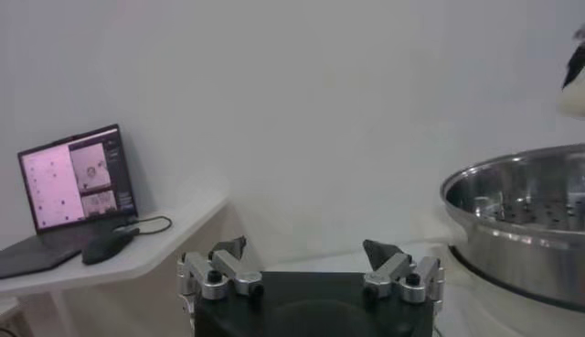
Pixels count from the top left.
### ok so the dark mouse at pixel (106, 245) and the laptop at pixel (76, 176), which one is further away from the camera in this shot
The laptop

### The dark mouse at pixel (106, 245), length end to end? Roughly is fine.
5 inches

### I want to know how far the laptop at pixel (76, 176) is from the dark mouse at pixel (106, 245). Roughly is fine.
16 inches

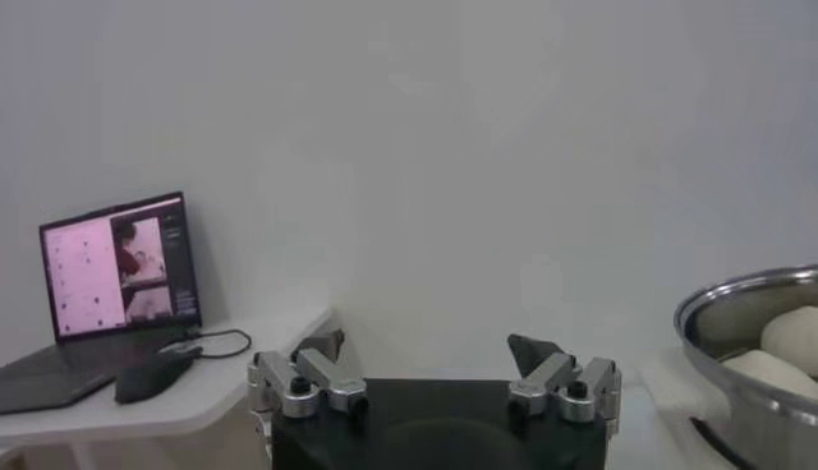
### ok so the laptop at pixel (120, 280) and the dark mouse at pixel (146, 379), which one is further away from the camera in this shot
The laptop

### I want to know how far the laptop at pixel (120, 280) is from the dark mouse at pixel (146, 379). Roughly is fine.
16 inches

